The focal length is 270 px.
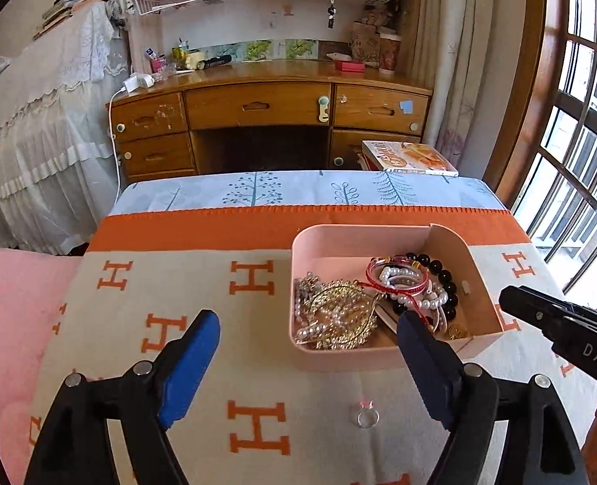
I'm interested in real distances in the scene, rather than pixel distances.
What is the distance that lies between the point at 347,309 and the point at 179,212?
0.26m

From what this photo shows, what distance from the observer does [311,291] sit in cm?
24.1

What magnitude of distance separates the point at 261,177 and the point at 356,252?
0.21 m

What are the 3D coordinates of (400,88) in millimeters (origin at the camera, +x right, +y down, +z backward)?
(331, -504, -730)

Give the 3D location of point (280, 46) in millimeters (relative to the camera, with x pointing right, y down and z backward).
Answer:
(-94, -956, -1060)

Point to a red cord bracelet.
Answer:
(394, 279)

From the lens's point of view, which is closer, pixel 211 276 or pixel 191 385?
pixel 191 385

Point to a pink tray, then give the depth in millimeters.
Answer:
[459,262], 241 millimeters

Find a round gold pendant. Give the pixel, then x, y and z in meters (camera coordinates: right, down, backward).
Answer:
[457, 332], at (0.152, 0.087, -0.216)

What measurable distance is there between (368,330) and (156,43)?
1461 millimetres

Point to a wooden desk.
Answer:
(262, 109)

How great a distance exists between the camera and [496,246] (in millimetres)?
300

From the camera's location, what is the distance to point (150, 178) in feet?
3.16

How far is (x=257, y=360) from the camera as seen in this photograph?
21.0 cm

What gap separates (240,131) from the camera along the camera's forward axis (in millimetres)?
1010

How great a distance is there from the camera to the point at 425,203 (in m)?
0.36

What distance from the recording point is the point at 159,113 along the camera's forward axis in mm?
779

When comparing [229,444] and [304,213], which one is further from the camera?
[304,213]

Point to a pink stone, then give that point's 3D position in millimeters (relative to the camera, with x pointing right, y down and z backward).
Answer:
(367,416), at (53, 136, -173)

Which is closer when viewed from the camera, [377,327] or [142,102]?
[377,327]

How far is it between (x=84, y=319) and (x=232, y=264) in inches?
7.52

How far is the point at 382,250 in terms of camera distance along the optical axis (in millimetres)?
279
